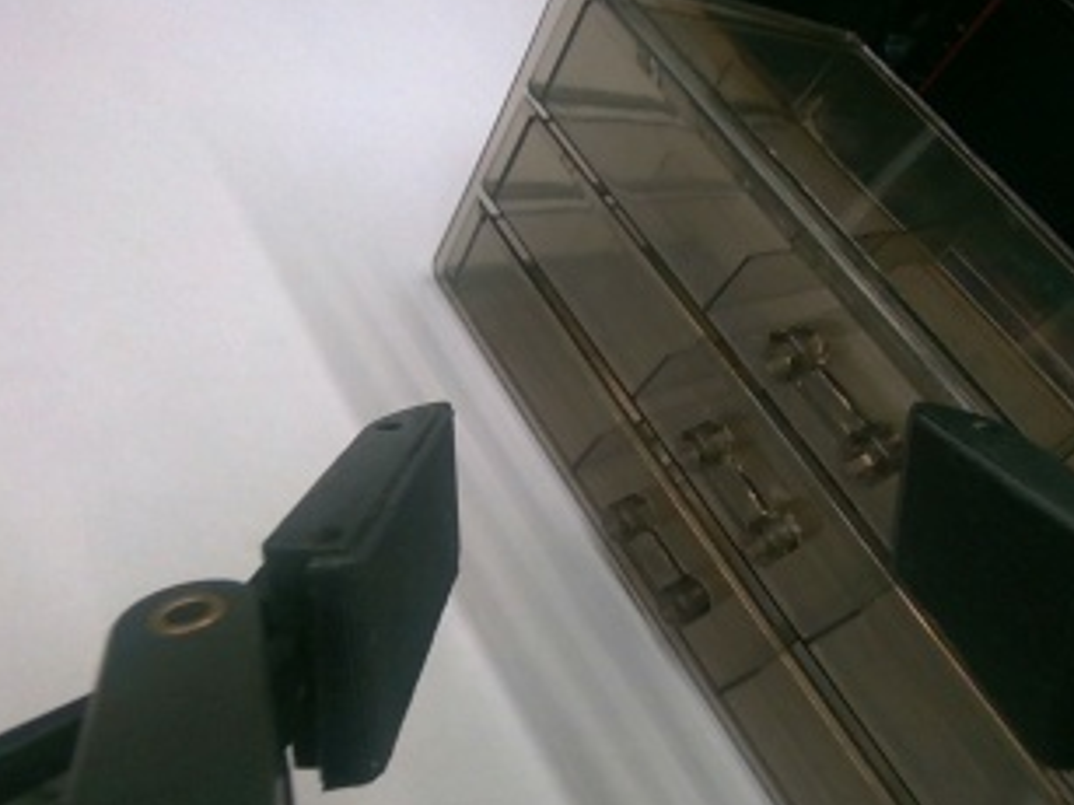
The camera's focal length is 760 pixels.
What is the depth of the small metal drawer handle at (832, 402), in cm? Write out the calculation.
Physical size ≈ 3.4 cm
Edge pixels: (776, 330), (888, 473)
Size in pixels = √((888 - 776)² + (473 - 330)²) = 182 px
Distance = focal length · physical size / size in pixels = 760 · 3.4 / 182 = 14.2 cm
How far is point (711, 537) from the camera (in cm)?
18.4
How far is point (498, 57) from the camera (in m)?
0.35
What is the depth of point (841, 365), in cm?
15.1
